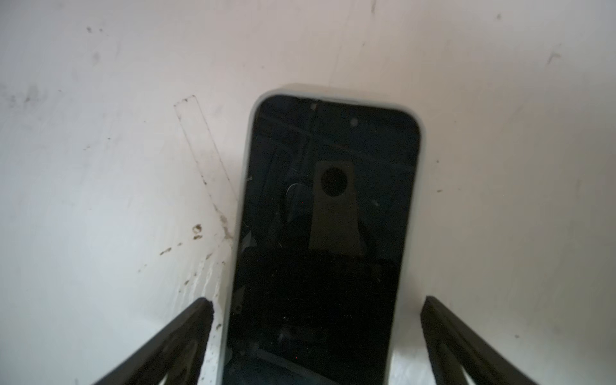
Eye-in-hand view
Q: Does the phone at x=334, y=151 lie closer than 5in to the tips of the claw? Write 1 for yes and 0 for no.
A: 1
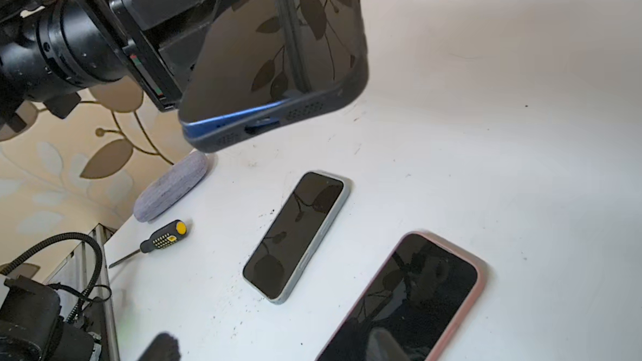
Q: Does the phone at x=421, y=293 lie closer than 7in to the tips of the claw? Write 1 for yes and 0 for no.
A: 0
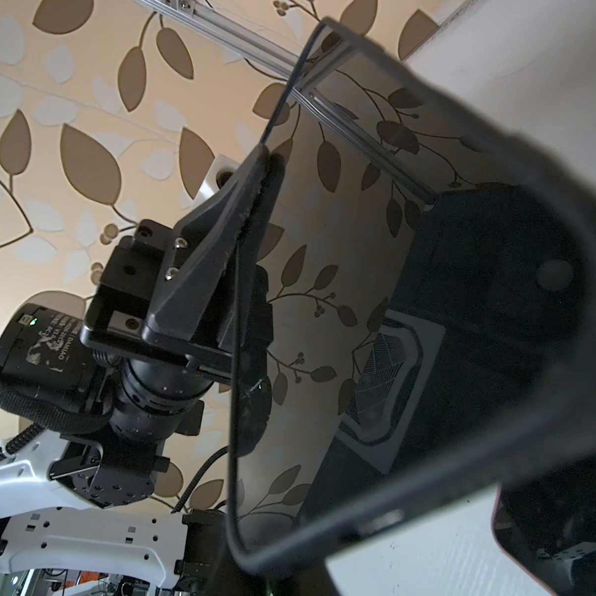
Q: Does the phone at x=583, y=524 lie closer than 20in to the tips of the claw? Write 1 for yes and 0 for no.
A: 1
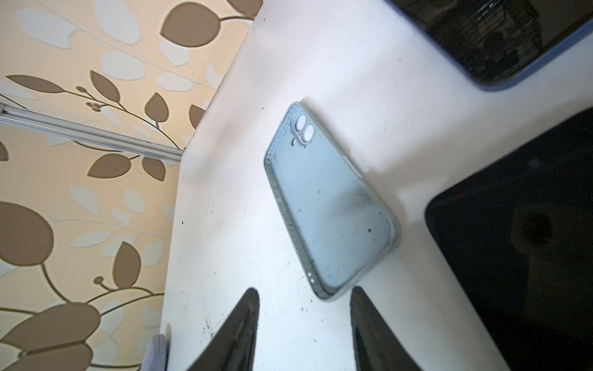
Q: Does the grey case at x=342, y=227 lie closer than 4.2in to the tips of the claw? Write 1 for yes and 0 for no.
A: 1
